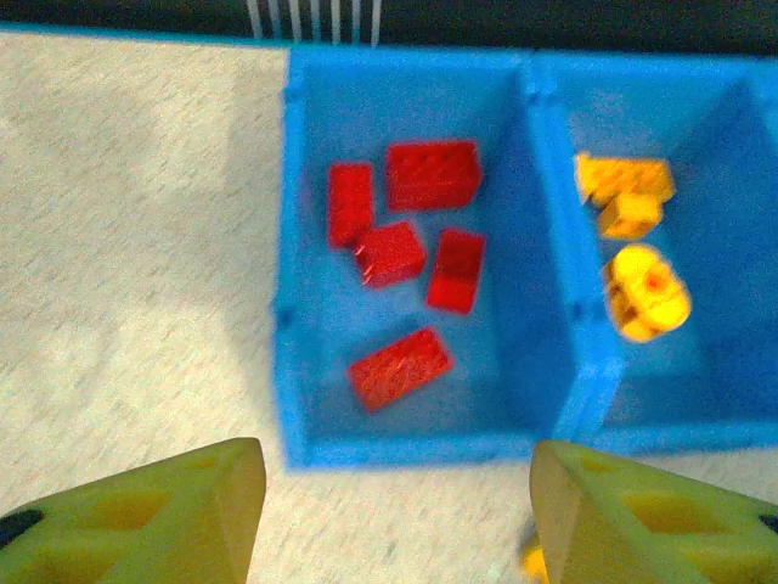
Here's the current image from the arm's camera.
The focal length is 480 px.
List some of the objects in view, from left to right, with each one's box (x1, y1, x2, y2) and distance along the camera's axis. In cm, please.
- blue plastic bin: [275, 47, 607, 467]; 28.2 cm
- red toy brick: [328, 163, 374, 248]; 34.8 cm
- red toy brick: [349, 327, 453, 411]; 30.1 cm
- red toy brick: [355, 220, 427, 288]; 32.0 cm
- red toy brick: [387, 141, 483, 212]; 33.4 cm
- red toy brick: [427, 229, 485, 315]; 32.9 cm
- small yellow object: [520, 534, 549, 584]; 28.0 cm
- blue plastic bin: [535, 54, 778, 453]; 33.5 cm
- small yellow object: [575, 152, 675, 207]; 37.0 cm
- yellow toy brick: [598, 192, 663, 240]; 35.0 cm
- small yellow object: [605, 245, 692, 343]; 32.1 cm

